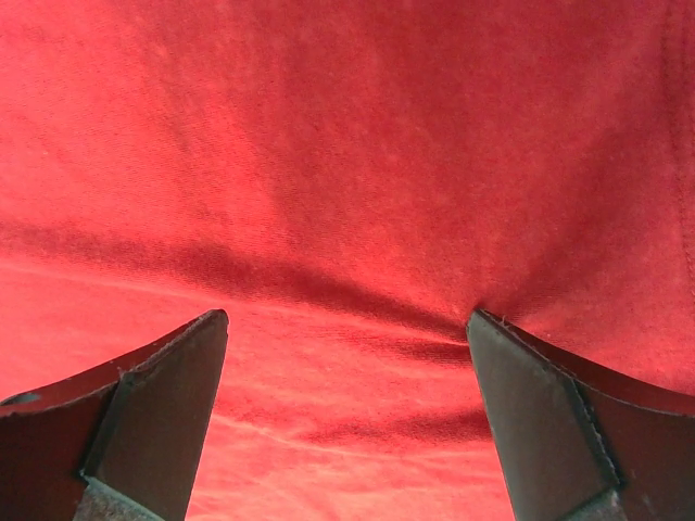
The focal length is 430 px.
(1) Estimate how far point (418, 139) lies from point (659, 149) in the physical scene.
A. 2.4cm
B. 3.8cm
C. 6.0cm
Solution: C
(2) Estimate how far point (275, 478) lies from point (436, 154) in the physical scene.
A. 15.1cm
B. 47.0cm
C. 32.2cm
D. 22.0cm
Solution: D
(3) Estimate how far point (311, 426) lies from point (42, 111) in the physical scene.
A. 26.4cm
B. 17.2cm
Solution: B
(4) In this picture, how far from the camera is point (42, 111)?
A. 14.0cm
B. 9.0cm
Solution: A
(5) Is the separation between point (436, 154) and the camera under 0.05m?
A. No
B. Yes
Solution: A
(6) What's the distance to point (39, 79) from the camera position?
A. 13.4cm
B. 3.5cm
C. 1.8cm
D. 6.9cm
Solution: A
